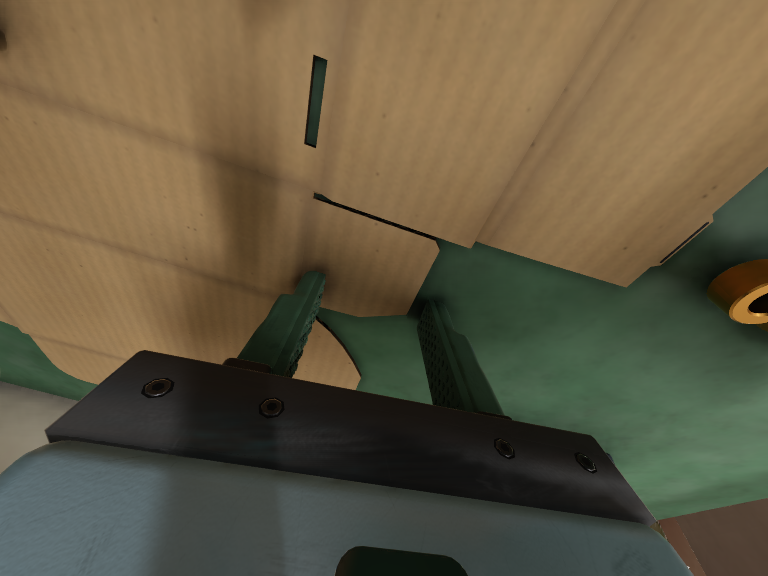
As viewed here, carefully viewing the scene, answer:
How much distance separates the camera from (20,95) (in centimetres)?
11.0

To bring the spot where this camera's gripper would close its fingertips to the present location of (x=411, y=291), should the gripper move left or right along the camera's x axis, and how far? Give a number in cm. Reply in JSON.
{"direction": "right", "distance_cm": 2.0}

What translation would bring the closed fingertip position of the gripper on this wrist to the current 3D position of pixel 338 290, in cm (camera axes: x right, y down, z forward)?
(-1.9, -0.6, 0.2)

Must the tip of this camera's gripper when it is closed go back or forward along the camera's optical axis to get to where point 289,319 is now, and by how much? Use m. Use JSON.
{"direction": "back", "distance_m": 0.052}

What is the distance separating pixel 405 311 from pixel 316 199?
0.248 feet

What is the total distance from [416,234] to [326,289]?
0.060 meters

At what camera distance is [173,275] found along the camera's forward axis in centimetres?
16.3

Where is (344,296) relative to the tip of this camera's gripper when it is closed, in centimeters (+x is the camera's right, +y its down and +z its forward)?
(-1.6, -0.3, 0.4)

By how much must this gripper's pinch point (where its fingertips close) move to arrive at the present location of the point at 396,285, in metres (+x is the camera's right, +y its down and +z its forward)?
(0.012, -0.009, -0.006)

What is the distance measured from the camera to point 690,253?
11.9 cm

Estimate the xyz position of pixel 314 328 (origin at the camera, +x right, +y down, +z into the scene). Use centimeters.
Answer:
(-4.4, 2.6, 17.7)

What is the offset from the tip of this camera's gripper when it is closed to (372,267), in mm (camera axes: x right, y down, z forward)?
(0, -18, -11)

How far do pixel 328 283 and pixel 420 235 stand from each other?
5.7 cm

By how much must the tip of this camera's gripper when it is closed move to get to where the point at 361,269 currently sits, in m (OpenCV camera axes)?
(-0.006, -0.017, -0.010)

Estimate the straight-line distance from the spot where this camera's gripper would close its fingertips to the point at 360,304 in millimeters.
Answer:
10

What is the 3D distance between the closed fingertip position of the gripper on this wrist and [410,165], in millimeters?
73

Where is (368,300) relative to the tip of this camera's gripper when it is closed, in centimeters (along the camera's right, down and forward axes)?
(-0.3, -0.1, 0.3)

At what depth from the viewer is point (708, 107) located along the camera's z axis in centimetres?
8.6

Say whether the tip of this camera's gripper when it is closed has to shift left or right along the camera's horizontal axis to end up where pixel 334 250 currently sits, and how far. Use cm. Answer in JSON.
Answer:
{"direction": "left", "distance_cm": 1.9}

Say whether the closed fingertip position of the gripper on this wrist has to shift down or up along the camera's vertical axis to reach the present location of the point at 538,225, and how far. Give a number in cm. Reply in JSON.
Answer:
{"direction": "up", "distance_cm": 3.4}
